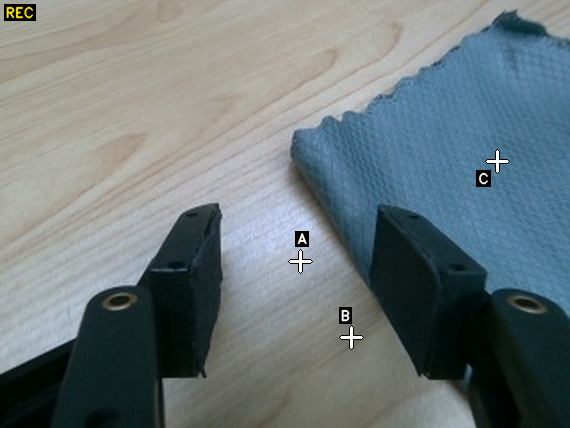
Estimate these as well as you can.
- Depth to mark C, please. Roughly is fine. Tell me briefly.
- The image puts mark C at a depth of 13cm.
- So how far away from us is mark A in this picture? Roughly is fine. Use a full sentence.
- Seen from the camera, mark A lies at a depth of 11cm.
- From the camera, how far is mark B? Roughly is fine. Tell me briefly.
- Mark B lies at roughly 10cm from the camera.
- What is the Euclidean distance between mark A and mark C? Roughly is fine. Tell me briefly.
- distance from mark A to mark C is roughly 8cm
